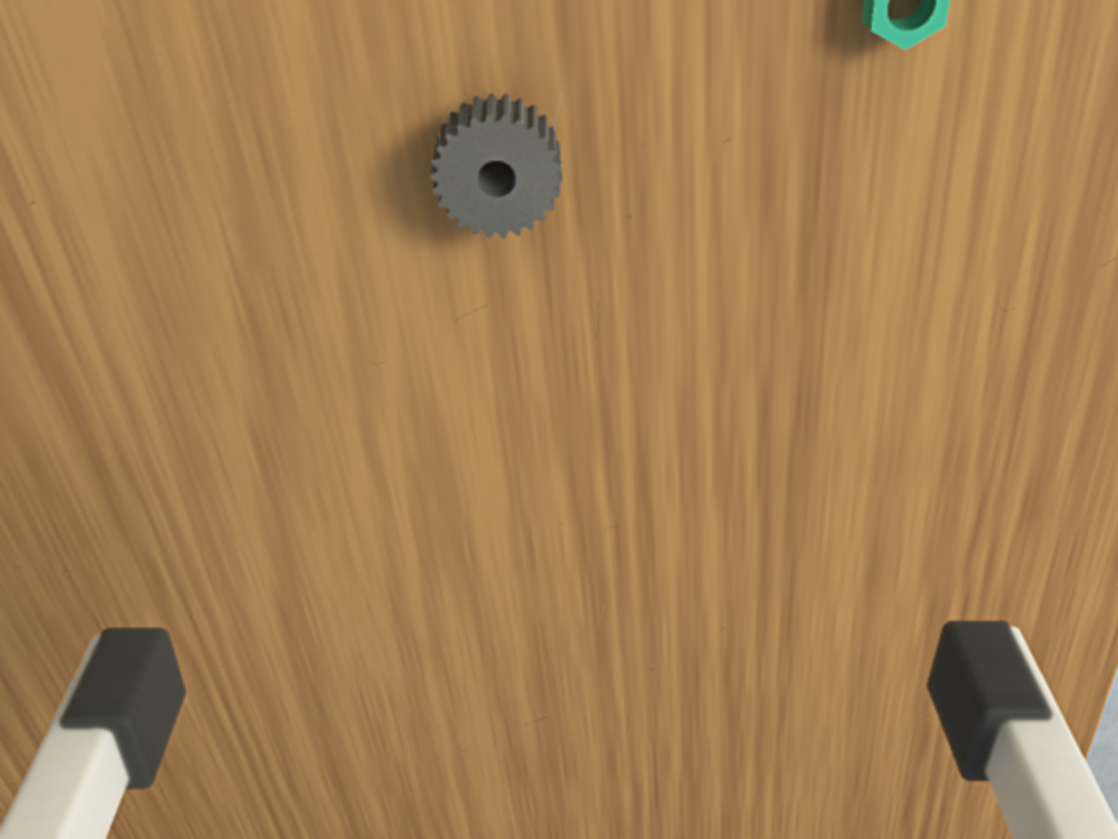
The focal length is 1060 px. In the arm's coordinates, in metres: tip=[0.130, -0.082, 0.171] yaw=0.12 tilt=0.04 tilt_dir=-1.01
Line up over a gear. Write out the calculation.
Gear: at (491, 189)
Going straight down, the gripper lands at: (543, 211)
Offset right in the image ≈ -0.012 m
Offset up in the image ≈ 0.003 m
Image right, in the arm's axes = (cos(yaw), sin(yaw)) = (cos(0.12), sin(0.12)) = (0.993, 0.120)
Image up, in the arm's axes = (-sin(yaw), cos(yaw)) = (-0.120, 0.993)
Move = offset right × image right + offset up × image up = -0.012 × (0.993, 0.120) + 0.003 × (-0.120, 0.993) = (-0.012, 0.002) m
New position = tip + move = (0.130, -0.082) + (-0.012, 0.002) = (0.118, -0.080) m
Distance to move = √((-0.012)² + 0.002²) = 0.012 m
Lined up already (within 0.02 m)? 0.012 < 0.02, so yes
